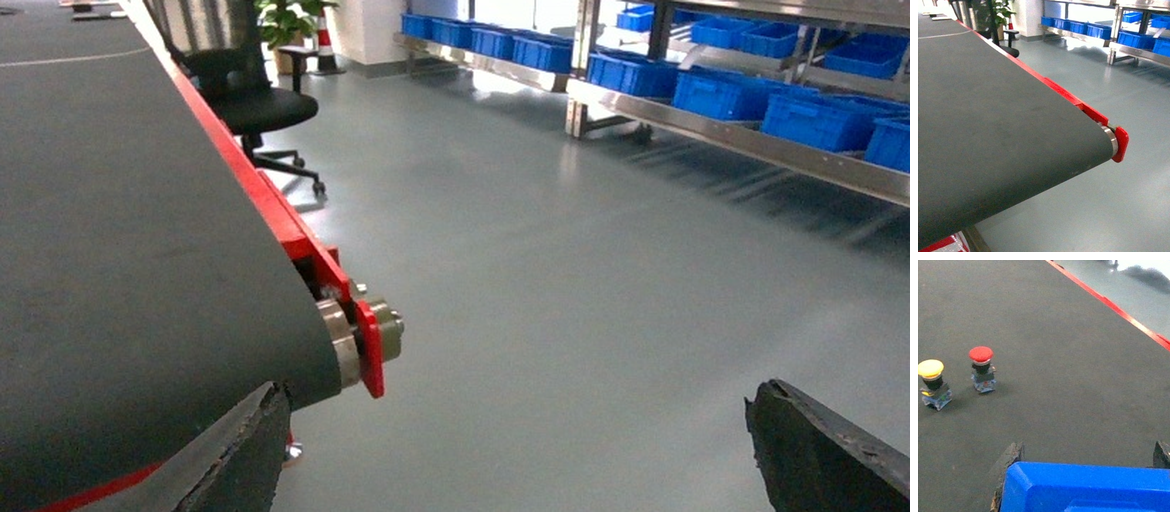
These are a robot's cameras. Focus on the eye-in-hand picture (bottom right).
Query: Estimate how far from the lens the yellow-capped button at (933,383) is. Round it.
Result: 0.47 meters
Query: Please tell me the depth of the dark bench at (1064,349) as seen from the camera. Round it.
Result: 0.68 meters
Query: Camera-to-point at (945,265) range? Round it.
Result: 1.11 meters
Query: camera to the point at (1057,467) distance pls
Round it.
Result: 0.07 meters
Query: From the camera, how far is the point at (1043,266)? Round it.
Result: 1.17 meters
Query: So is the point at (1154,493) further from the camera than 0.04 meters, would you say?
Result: yep
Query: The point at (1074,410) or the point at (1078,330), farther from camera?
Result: the point at (1078,330)
